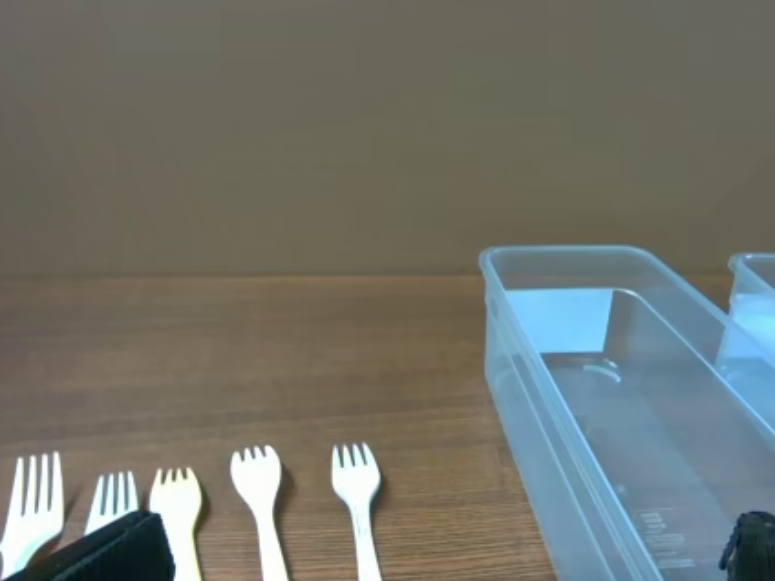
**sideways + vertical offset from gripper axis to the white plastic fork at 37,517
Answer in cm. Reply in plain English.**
You'd move 22.5 centimeters to the left and 15.9 centimeters down.

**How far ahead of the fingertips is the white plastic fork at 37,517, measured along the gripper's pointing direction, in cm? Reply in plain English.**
16.9 centimeters in the pointing direction.

